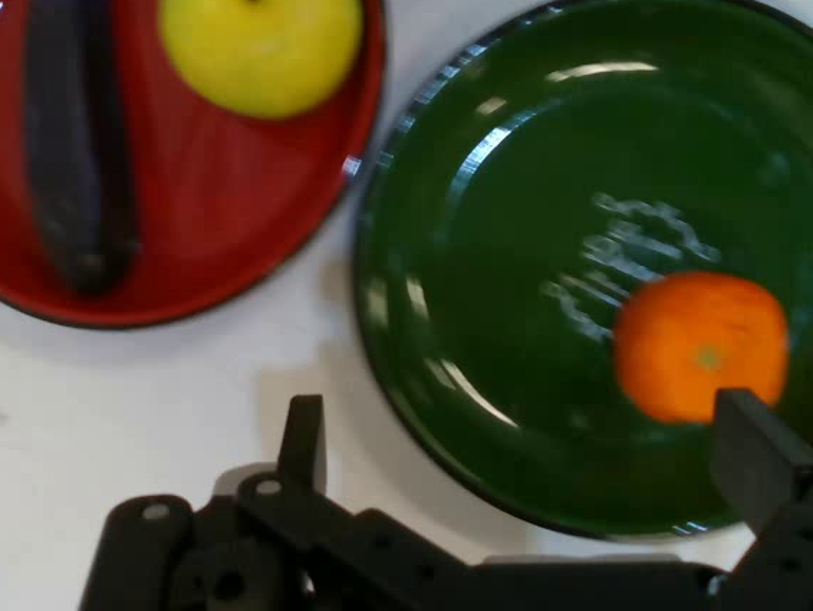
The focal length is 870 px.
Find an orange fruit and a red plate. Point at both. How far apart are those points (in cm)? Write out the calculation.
Orange fruit: pixel (698, 344), depth ~ 32.7 cm
Red plate: pixel (224, 223), depth ~ 41.6 cm
Difference across the image ~ 19.7 cm
Depth difference = 41.6 - 32.7 = 8.9 cm
Distance = sqrt(difference across the image**2 + depth difference**2) = sqrt(19.7**2 + 8.9**2) = 21.6 cm
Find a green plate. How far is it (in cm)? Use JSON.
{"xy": [499, 207], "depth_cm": 39.1}
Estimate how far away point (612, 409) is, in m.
0.38
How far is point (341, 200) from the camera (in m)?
0.38
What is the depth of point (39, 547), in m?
0.43
